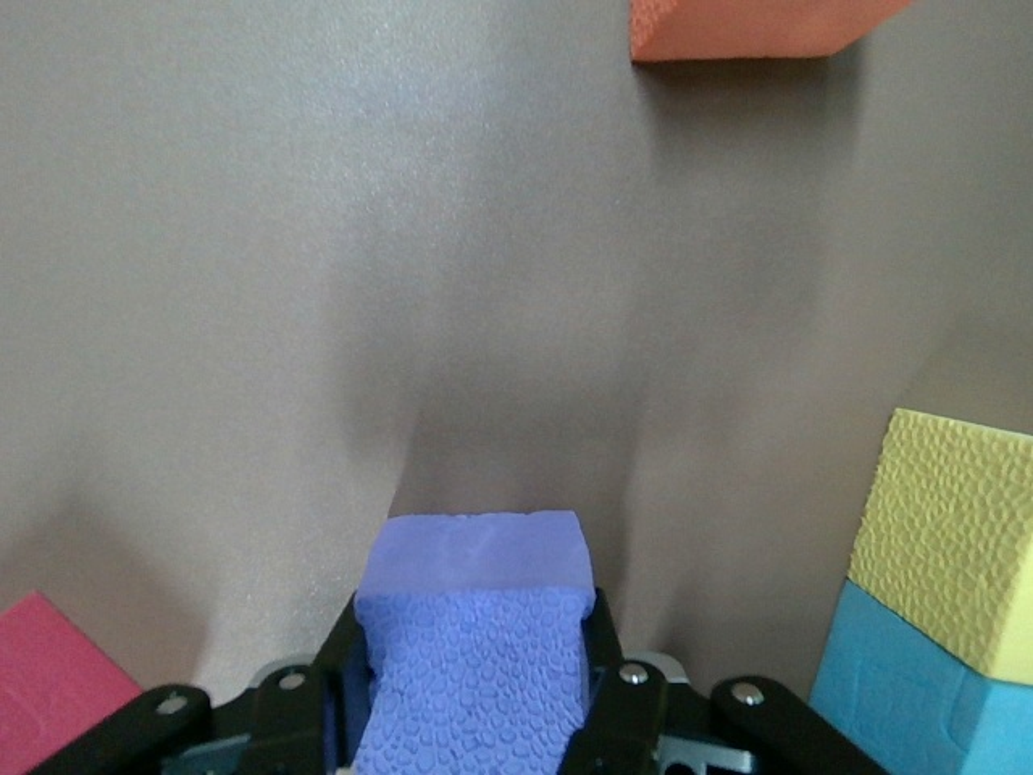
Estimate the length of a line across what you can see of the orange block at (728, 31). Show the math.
True size ~ 6.3 cm
Edges: (631, 31), (869, 31)
Apparent size = 869 - 631 = 238 px
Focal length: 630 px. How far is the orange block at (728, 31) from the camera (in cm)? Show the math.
Distance = focal length * true size / apparent size = 630 * 6.3 / 238 = 16.7 cm
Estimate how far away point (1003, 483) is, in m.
0.156
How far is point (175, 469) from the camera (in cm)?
18.3
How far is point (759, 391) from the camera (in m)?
0.196
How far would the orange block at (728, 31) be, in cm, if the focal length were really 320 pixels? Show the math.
Distance = focal length * true size / apparent size = 320 * 6.3 / 238 = 8.5 cm
